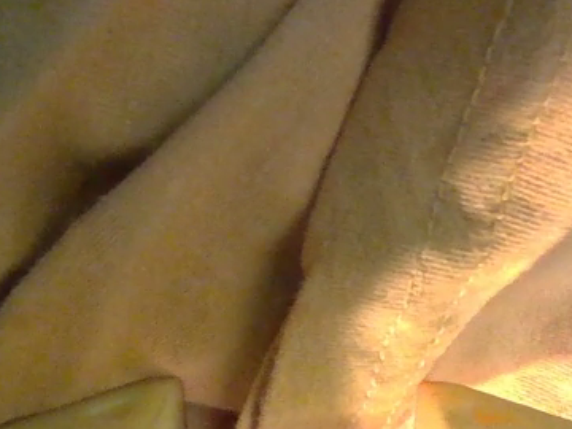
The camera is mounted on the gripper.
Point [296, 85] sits 8 centimeters from the camera.
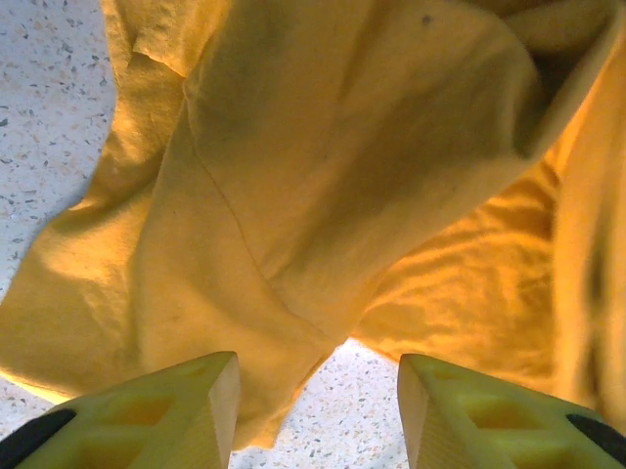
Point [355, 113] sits 17 centimeters from the camera.
